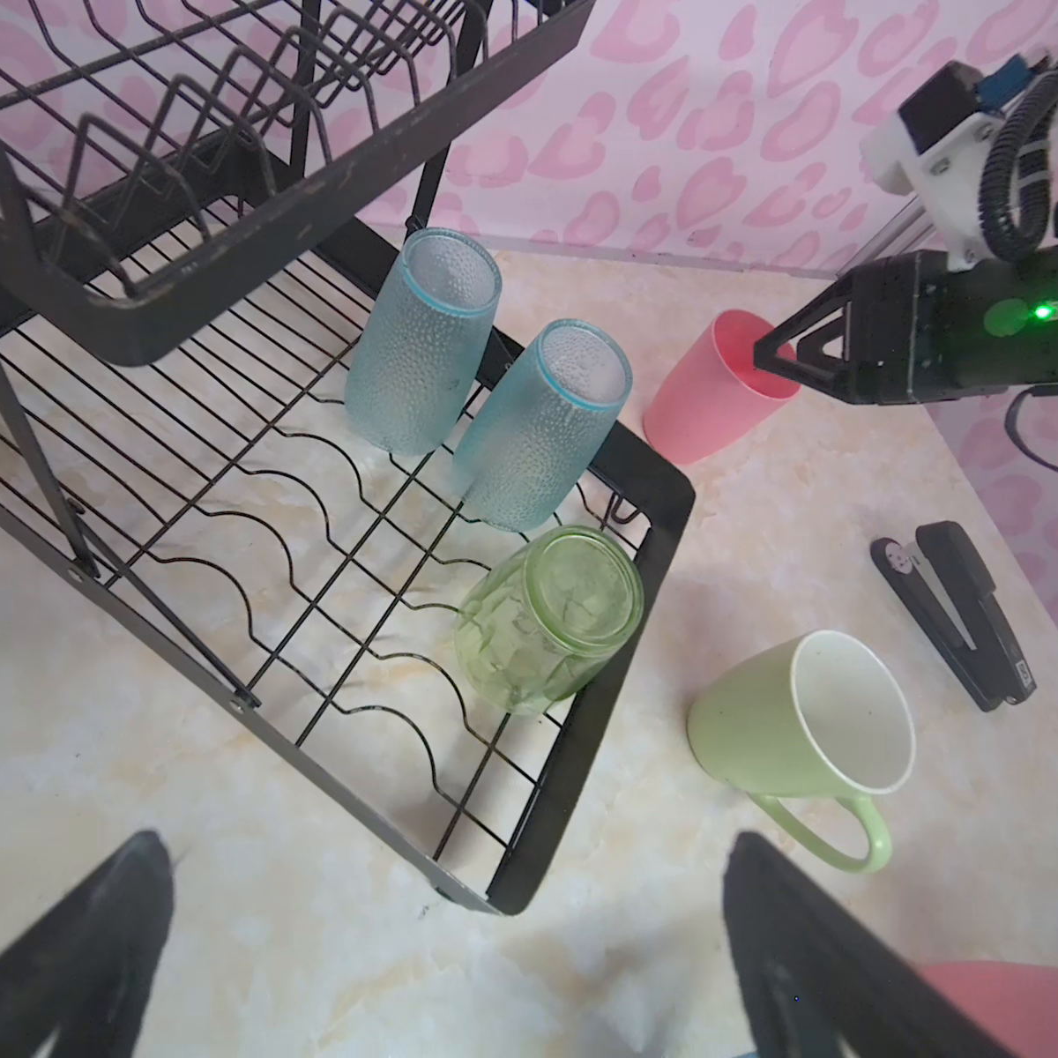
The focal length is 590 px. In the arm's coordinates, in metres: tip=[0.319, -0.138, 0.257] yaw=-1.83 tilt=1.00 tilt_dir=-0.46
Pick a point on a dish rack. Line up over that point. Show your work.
Dish rack: at (131, 299)
Where the gripper would land: (287, 875)
Error right in the image ≈ -0.065 m
Error up in the image ≈ 0.094 m
Image right, in the arm's axes = (cos(yaw), sin(yaw)) = (cos(-1.83), sin(-1.83)) = (-0.256, -0.967)
Image up, in the arm's axes = (-sin(yaw), cos(yaw)) = (0.967, -0.256)
Move = error right * image right + error up * image up = -0.065 * (-0.256, -0.967) + 0.094 * (0.967, -0.256) = (0.108, 0.039) m
New position = tip + move = (0.319, -0.138) + (0.108, 0.039) = (0.427, -0.099) m
Distance to move = sqrt(0.108^2 + 0.039^2) = 0.115 m
Already lined up (within 0.02 m)? 0.115 >= 0.02, so no
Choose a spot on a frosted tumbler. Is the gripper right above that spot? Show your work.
Frosted tumbler: at (431, 317)
Where the gripper would land: (287, 875)
Error right in the image ≈ 0.032 m
Error up in the image ≈ 0.238 m
Image right, in the arm's axes = (cos(yaw), sin(yaw)) = (cos(-1.83), sin(-1.83)) = (-0.256, -0.967)
Image up, in the arm's axes = (-sin(yaw), cos(yaw)) = (0.967, -0.256)
Move = error right * image right + error up * image up = 0.032 * (-0.256, -0.967) + 0.238 * (0.967, -0.256) = (0.222, -0.092) m
New position = tip + move = (0.319, -0.138) + (0.222, -0.092) = (0.541, -0.230) m
Distance to move = sqrt(0.222^2 + (-0.092)^2) = 0.240 m
Lined up (within 0.02 m)? 0.240 >= 0.02, so no
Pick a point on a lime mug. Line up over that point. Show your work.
Lime mug: at (813, 677)
Where the gripper would land: (287, 875)
Error right in the image ≈ 0.303 m
Error up in the image ≈ 0.100 m
Image right, in the arm's axes = (cos(yaw), sin(yaw)) = (cos(-1.83), sin(-1.83)) = (-0.256, -0.967)
Image up, in the arm's axes = (-sin(yaw), cos(yaw)) = (0.967, -0.256)
Move = error right * image right + error up * image up = 0.303 * (-0.256, -0.967) + 0.100 * (0.967, -0.256) = (0.019, -0.319) m
New position = tip + move = (0.319, -0.138) + (0.019, -0.319) = (0.338, -0.457) m
Distance to move = sqrt(0.019^2 + (-0.319)^2) = 0.320 m
Already lined up (within 0.02 m)? 0.320 >= 0.02, so no
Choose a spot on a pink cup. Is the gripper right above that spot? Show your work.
Pink cup: at (713, 398)
Where the gripper would land: (287, 875)
Error right in the image ≈ 0.266 m
Error up in the image ≈ 0.288 m
Image right, in the arm's axes = (cos(yaw), sin(yaw)) = (cos(-1.83), sin(-1.83)) = (-0.256, -0.967)
Image up, in the arm's axes = (-sin(yaw), cos(yaw)) = (0.967, -0.256)
Move = error right * image right + error up * image up = 0.266 * (-0.256, -0.967) + 0.288 * (0.967, -0.256) = (0.210, -0.331) m
New position = tip + move = (0.319, -0.138) + (0.210, -0.331) = (0.529, -0.469) m
Distance to move = sqrt(0.210^2 + (-0.331)^2) = 0.392 m
Lined up (within 0.02 m)? 0.392 >= 0.02, so no
